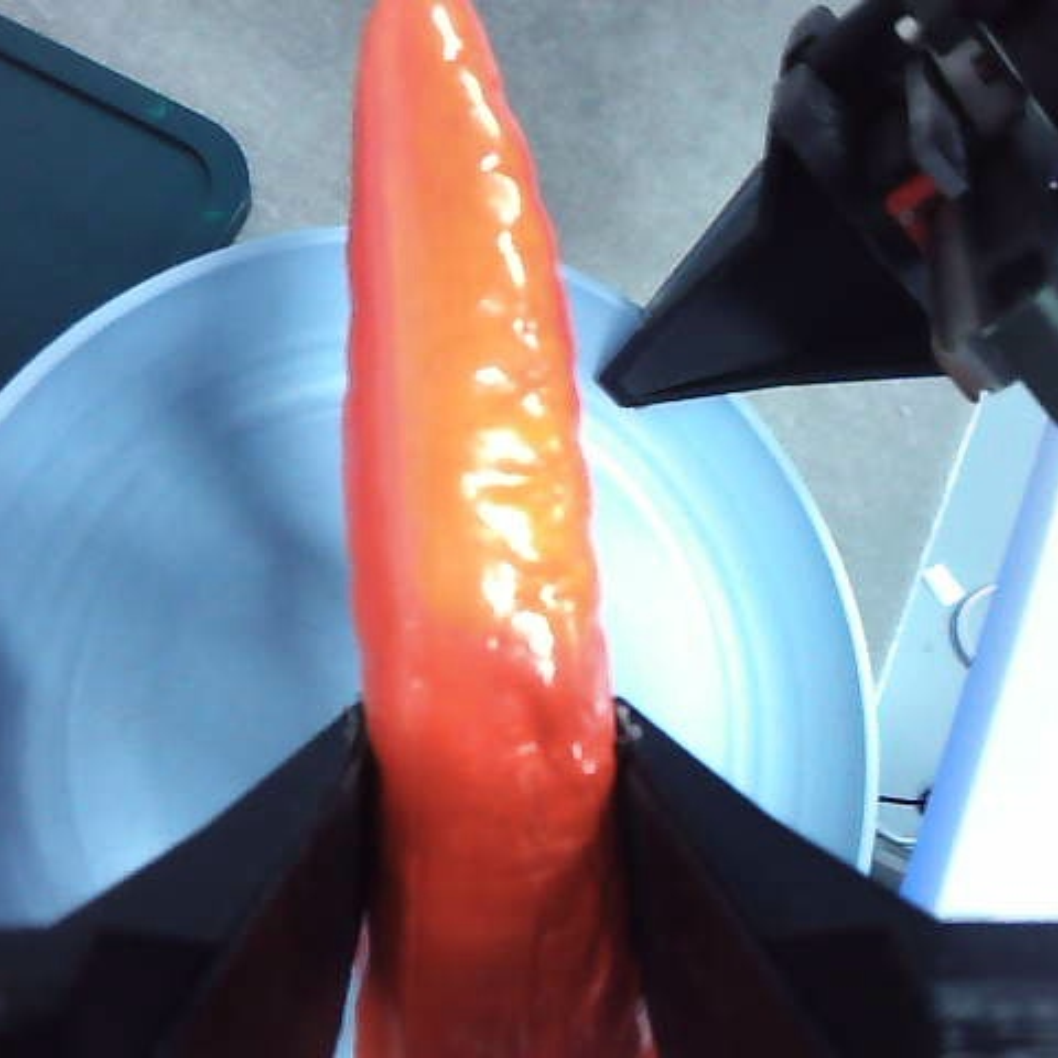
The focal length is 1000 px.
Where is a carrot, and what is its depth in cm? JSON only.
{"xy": [477, 552], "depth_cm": 11.0}
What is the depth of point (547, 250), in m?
0.122
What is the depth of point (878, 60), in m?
0.173
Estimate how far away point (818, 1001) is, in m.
0.074
